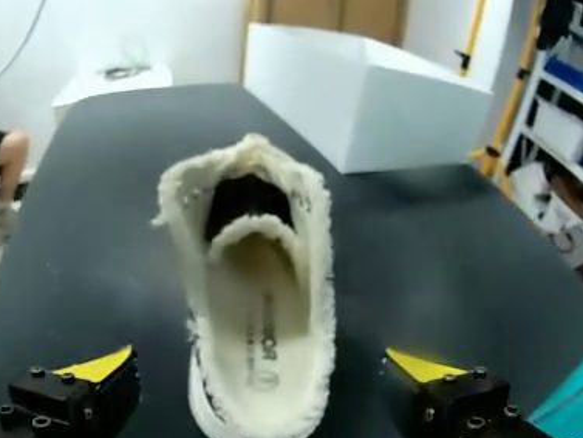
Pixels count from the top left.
1. How far is pixel [198, 56] from me, looking through this camera?
1.317 m.
2. In three-dimensional space, how far apart are pixel [65, 93] and pixel [70, 409]?
1.323 m.
3. What depth would a depth sensor at the camera report for pixel [357, 395]?
0.183 m.
4. Measured from the camera, is pixel [147, 406] farther than pixel [70, 409]? Yes or no?
Yes.
5. Which one is more in the foreground, pixel [65, 93] or pixel [511, 401]?
Pixel [511, 401].
6. Estimate the camera's range to pixel [8, 321].
0.166 m.
7. If I drew a straight line from pixel [147, 406] to pixel [357, 395], how long would it be?
0.129 m.
